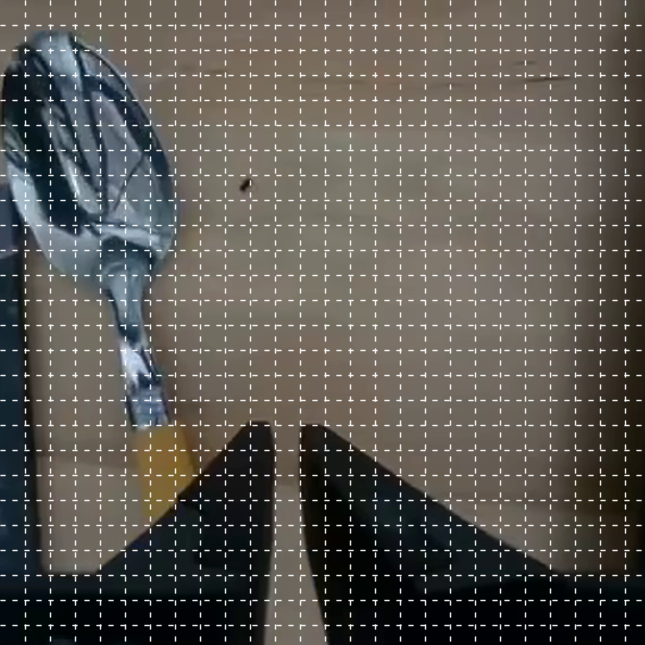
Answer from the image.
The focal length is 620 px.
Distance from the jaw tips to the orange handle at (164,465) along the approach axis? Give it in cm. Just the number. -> 4
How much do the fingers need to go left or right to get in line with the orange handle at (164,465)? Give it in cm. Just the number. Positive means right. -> -3
